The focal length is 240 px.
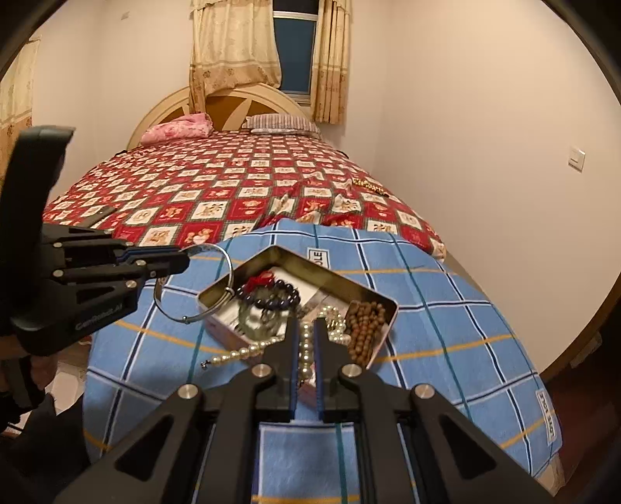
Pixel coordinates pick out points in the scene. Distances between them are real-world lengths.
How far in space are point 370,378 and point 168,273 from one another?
0.492 feet

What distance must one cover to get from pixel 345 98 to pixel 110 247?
94.92 inches

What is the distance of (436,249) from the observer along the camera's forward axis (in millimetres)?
549

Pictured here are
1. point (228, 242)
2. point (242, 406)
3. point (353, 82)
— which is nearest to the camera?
point (242, 406)

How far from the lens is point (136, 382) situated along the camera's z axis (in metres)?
0.185

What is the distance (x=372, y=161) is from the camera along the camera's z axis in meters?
2.296

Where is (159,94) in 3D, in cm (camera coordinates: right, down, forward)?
(-132.3, -157.1, 146.6)

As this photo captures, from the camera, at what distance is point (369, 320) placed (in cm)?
25.1

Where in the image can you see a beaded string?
[369,186]

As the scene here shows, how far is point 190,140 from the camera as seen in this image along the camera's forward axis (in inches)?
57.76

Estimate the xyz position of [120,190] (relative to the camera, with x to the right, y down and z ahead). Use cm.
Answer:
(-68.2, -27.7, 66.3)

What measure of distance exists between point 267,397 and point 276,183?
67.0 cm

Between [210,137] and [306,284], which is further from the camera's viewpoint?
[210,137]

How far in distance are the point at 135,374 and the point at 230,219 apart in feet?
1.214

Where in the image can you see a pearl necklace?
(237, 354)

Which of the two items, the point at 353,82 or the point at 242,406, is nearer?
the point at 242,406

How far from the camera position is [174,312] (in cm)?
27.3

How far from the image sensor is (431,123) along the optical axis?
130.6 centimetres

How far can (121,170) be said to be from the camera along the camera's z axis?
0.903 meters
